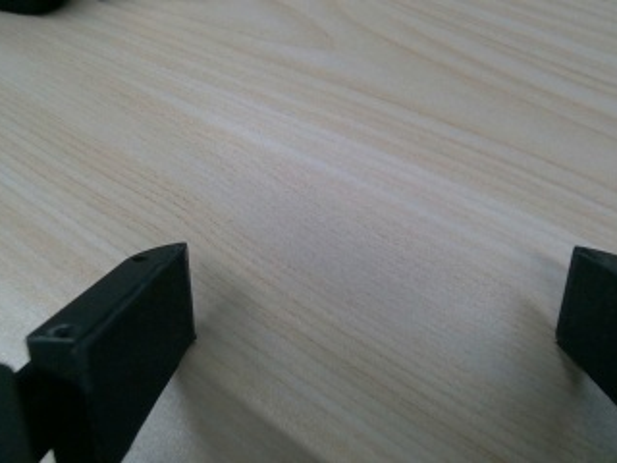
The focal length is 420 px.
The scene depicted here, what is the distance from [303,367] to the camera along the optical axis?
0.312 feet

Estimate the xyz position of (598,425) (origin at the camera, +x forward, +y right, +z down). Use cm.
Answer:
(8.5, 6.2, 4.1)

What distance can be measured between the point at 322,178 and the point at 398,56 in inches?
2.28

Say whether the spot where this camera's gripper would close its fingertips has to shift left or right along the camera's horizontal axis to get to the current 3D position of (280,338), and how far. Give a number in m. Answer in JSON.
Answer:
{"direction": "left", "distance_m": 0.022}

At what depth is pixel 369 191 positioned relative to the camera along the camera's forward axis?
0.385ft

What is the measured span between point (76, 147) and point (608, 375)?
145mm

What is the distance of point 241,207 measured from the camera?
0.12 metres

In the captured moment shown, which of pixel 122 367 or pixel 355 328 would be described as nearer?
pixel 122 367

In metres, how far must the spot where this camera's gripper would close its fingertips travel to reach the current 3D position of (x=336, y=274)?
0.01

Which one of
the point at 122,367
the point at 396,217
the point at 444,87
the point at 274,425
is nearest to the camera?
the point at 122,367

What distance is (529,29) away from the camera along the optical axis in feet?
0.48

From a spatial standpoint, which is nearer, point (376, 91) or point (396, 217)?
point (396, 217)

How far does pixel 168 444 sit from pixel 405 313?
2.33 inches

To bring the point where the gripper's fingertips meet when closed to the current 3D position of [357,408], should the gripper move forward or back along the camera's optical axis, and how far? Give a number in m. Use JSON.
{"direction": "back", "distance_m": 0.021}

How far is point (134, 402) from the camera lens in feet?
0.22

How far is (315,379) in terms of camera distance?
0.09 meters

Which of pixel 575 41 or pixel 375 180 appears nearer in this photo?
pixel 375 180

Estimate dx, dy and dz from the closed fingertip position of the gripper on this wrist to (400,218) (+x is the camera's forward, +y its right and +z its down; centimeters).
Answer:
(0.1, 0.9, -1.0)

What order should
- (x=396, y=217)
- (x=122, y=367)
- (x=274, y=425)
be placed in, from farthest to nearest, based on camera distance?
(x=396, y=217) → (x=274, y=425) → (x=122, y=367)

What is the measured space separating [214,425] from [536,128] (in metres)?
0.12

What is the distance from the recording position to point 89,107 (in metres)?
0.14

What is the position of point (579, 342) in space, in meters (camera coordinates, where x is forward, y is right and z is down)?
(0.077, 0.052, 0.021)

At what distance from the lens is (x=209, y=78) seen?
14.3cm

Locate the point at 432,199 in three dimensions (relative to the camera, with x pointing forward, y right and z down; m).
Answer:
(0.115, 0.035, -0.009)

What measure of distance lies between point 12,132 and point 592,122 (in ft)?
0.59

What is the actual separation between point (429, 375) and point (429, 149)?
0.215 ft

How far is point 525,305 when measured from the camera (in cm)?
9.9
